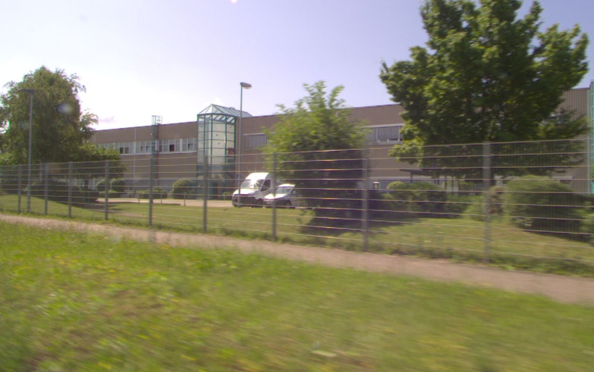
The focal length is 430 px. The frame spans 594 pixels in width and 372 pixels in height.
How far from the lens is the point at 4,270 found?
6664mm

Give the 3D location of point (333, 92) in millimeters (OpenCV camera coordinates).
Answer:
(1037, -2503, 11995)

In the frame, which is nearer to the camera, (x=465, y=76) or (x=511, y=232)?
(x=511, y=232)

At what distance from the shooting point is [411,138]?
59.5 feet

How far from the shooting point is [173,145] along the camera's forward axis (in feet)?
232

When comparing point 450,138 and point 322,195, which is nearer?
point 322,195

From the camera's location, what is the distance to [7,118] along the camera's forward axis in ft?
96.5

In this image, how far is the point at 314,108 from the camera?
38.4 feet

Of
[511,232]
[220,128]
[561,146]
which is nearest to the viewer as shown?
[511,232]

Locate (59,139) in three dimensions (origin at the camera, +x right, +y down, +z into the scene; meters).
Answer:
(-15.57, -2.96, 29.97)

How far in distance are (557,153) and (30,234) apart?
61.1 feet

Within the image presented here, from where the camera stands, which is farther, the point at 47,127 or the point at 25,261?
the point at 47,127

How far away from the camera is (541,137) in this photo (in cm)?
1800

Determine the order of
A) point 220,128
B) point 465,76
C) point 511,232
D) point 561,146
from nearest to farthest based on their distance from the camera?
point 511,232 < point 465,76 < point 561,146 < point 220,128

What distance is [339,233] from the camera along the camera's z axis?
420 inches

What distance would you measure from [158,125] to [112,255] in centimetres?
6025

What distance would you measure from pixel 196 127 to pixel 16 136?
30.5 m

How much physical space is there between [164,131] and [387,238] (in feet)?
198

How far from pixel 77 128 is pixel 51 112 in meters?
2.06

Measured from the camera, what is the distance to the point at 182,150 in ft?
207

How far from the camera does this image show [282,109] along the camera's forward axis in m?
11.4

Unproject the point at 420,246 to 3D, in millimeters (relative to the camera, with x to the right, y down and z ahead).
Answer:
(2360, 1097, 8089)

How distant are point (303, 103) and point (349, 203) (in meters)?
3.17
